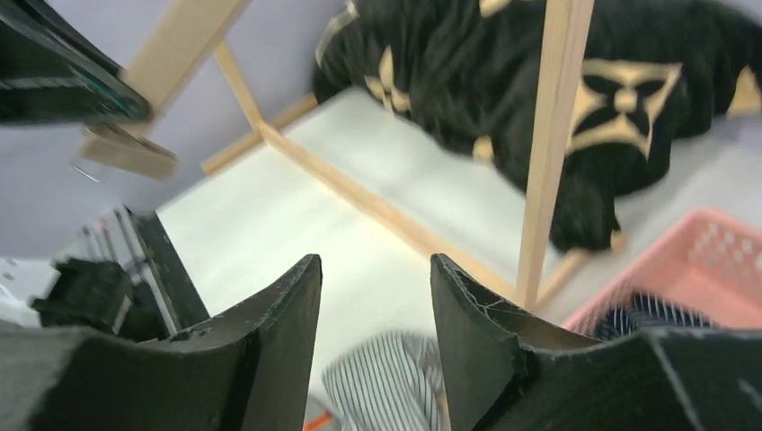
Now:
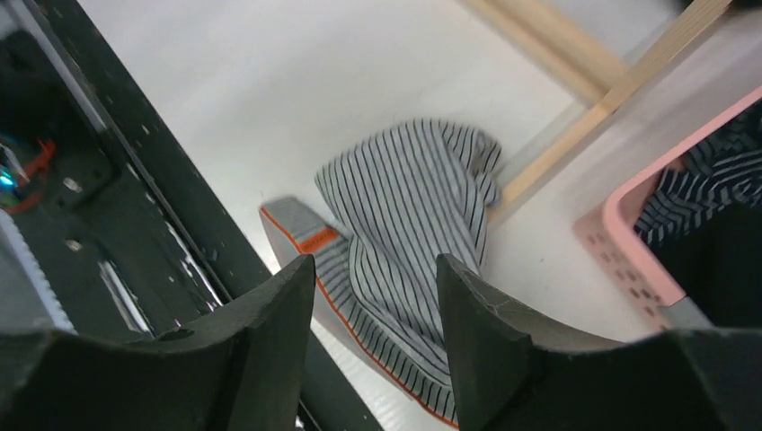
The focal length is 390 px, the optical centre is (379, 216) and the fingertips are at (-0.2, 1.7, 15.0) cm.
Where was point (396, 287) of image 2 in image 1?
out of view
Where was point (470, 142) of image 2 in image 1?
[422, 346]
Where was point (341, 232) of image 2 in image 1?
[335, 415]
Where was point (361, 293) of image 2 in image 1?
out of view
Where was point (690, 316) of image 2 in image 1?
out of view
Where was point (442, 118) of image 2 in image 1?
[403, 330]
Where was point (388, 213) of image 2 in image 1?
[369, 400]
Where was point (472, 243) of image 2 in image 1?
[425, 420]
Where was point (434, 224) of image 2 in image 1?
[398, 405]
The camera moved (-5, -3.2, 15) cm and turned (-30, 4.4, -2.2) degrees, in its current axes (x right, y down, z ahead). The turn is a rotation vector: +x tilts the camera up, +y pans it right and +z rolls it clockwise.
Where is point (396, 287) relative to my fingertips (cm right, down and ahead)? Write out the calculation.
In image 1: out of view, so can't triangulate
Depth ≈ 25.6 cm
Right of the camera = (x − centre x) × depth ÷ focal length = (396 − 379) × 25.6 ÷ 390 = 1.1 cm
Down from the camera = (y − centre y) × depth ÷ focal length = (287 − 216) × 25.6 ÷ 390 = 4.7 cm
Offset = (right, down, depth) − fingertips = (1.1, 4.7, 25.6) − (-0.2, 1.7, 15.0) = (1.3, 3.0, 10.6) cm
Between the fingers? no
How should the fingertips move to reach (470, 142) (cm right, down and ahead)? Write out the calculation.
In image 1: (422, 346)
Lens distortion: small
With the camera's turn undone = (422, 346) rotated by (30, -4.4, 2.2) degrees = (389, 137)
Shift in x = 389 − 470 = -81 px
Pixels from centre = 389 − 379 = 10 px
Depth = (focal length × move right − pixels from centre × move ahead) ÷ shift = (390 × (-5) − 10 × 15) ÷ (-81) = (-1950 − 150) ÷ (-81) = -2100 ÷ (-81) = 25.9 cm
Right of the camera = (x − centre x) × depth ÷ focal length = (470 − 379) × 25.9 ÷ 390 = 6.0 cm
Down from the camera = (y − centre y) × depth ÷ focal length = (142 − 216) × 25.9 ÷ 390 = -4.9 cm
Offset = (right, down, depth) − fingertips = (6.0, -4.9, 25.9) − (-0.2, 1.7, 15.0) = (6.2, -6.6, 10.9) cm
Between the fingers? no
